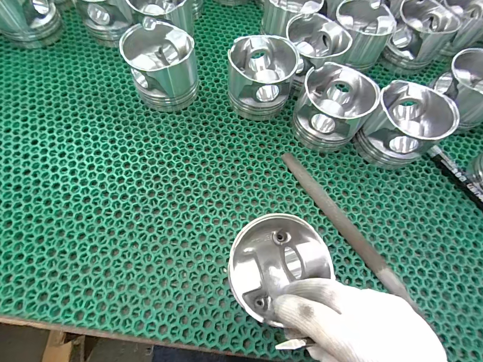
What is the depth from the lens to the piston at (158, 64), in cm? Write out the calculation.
Opposite edges: (158, 21), (158, 111)
Actual size parallel to the image plane ≈ 12.3 cm
Size in the image = 111 − 21 = 90 px
Focal length ≈ 250 px
Distance from the camera = focal length × actual size / size in the image = 250 × 12.3 / 90 = 34.2 cm
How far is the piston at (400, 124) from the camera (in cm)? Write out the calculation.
Opposite edges: (431, 88), (384, 169)
Actual size parallel to the image plane ≈ 11.9 cm
Size in the image = √((431 − 384)² + (169 − 88)²) = 94 px
Distance from the camera = focal length × actual size / size in the image = 250 × 11.9 / 94 = 31.6 cm
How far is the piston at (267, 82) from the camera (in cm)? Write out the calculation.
Opposite edges: (263, 35), (263, 120)
Actual size parallel to the image plane ≈ 11.8 cm
Size in the image = 120 − 35 = 85 px
Distance from the camera = focal length × actual size / size in the image = 250 × 11.8 / 85 = 34.7 cm
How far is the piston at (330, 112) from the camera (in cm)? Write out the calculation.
Opposite edges: (349, 67), (317, 151)
Actual size parallel to the image plane ≈ 11.8 cm
Size in the image = √((349 − 317)² + (151 − 67)²) = 90 px
Distance from the camera = focal length × actual size / size in the image = 250 × 11.8 / 90 = 32.8 cm
